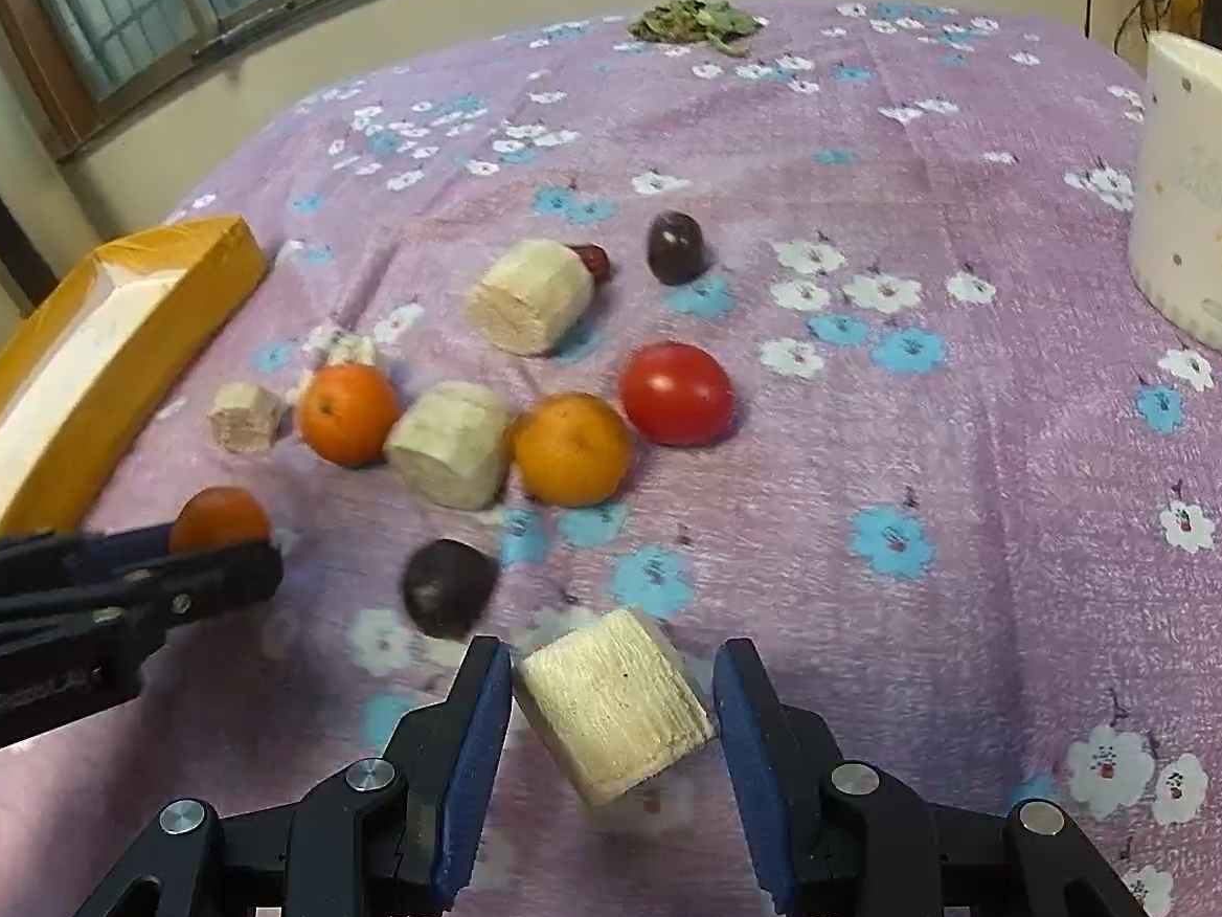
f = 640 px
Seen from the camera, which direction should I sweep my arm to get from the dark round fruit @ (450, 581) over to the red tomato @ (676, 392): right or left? right
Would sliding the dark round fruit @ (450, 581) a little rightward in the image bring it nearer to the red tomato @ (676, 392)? yes
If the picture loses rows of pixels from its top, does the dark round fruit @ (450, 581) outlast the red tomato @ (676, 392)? yes
